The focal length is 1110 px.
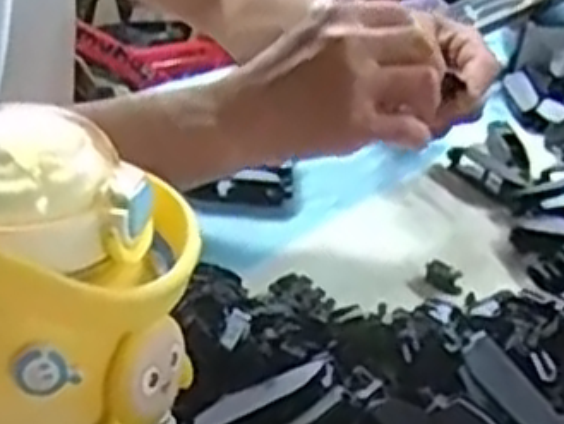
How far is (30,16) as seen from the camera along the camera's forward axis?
3.375 ft

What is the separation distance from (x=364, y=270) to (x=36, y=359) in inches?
11.91

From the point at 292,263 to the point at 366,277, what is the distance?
4.4cm

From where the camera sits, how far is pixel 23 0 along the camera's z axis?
1012 millimetres

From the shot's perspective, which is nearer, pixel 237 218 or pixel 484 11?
pixel 237 218

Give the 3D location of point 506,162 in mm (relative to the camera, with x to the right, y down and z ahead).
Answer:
(157, -34, 802)

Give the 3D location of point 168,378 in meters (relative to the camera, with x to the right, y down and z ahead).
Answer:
(-0.045, 0.066, 0.437)

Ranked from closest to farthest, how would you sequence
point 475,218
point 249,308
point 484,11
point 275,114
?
point 249,308 < point 275,114 < point 475,218 < point 484,11

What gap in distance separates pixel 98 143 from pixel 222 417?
0.470 ft

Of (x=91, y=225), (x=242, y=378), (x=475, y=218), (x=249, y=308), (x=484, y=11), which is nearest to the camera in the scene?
(x=91, y=225)

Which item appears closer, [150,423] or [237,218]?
[150,423]

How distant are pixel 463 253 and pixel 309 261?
100 mm

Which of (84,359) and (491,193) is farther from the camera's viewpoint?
(491,193)

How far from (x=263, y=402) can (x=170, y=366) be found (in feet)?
0.233

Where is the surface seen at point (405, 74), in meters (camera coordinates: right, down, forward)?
(0.071, -0.079, 0.662)

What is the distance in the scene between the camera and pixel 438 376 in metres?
0.527

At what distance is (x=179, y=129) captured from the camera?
2.140 ft

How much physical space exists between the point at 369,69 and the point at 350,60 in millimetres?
13

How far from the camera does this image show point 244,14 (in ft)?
3.193

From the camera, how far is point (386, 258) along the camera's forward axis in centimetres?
67.7

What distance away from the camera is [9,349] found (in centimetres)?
40.5

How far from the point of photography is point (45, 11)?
1042 mm

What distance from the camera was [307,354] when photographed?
518mm
